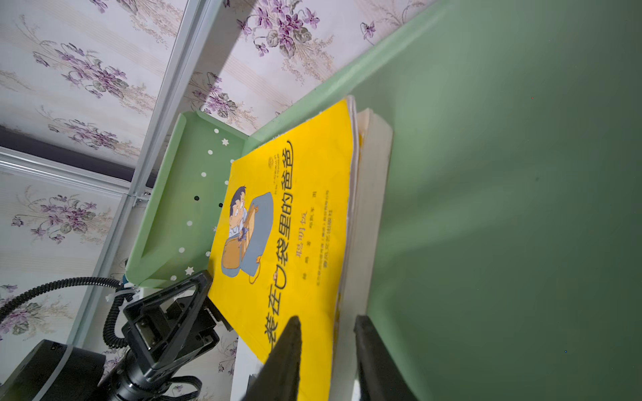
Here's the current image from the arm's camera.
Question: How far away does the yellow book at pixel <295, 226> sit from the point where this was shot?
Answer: ~14.0 cm

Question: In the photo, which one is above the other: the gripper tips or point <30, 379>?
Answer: the gripper tips

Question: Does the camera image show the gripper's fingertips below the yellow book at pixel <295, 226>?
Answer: yes

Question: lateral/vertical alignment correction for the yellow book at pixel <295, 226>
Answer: 1.7 cm to the left; 1.0 cm up

